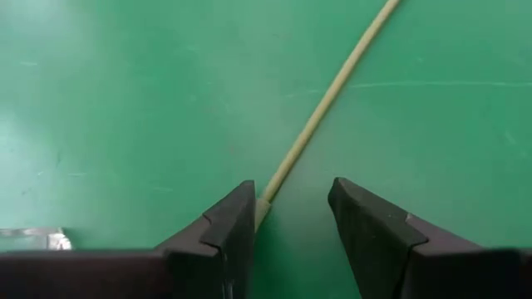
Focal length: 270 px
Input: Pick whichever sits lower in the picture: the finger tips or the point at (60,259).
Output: the point at (60,259)
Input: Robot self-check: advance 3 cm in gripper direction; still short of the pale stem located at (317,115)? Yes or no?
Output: no
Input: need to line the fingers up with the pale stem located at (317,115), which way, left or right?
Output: right
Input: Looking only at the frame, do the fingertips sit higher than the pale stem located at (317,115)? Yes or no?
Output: no
